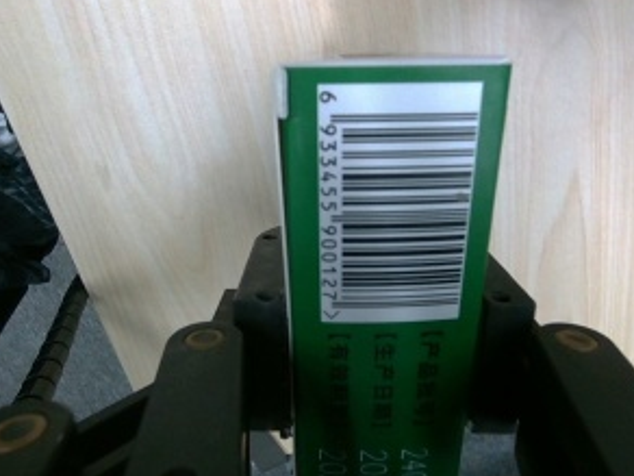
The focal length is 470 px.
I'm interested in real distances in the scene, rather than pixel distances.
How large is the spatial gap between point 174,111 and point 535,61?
16.6cm

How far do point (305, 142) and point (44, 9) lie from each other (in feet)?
0.641

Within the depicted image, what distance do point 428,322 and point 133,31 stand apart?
7.50 inches

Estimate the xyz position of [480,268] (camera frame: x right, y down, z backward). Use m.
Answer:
(0.025, 0.005, -0.071)

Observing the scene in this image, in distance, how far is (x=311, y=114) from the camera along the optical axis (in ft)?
0.201

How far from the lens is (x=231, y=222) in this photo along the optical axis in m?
0.238

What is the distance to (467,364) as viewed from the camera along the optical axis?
7.7 cm

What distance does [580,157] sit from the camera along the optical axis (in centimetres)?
23.0

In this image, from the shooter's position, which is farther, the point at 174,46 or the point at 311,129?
the point at 174,46

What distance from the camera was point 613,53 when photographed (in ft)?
0.694

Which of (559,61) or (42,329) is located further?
(42,329)

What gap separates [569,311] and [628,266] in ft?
0.128

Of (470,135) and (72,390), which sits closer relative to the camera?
(470,135)

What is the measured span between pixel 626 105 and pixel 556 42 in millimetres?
48

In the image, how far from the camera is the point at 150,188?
0.230 meters

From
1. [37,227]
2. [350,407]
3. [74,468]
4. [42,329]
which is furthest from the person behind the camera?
[42,329]

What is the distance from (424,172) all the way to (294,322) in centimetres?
3.0

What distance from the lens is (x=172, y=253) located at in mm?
244

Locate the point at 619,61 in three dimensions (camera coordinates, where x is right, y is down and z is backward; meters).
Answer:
(0.139, -0.081, -0.213)

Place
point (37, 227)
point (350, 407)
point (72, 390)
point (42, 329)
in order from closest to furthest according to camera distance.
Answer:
1. point (350, 407)
2. point (37, 227)
3. point (42, 329)
4. point (72, 390)

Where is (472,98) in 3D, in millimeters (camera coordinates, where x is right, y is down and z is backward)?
(20, -18, -62)

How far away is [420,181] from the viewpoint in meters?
0.066

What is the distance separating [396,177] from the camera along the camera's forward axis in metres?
0.065
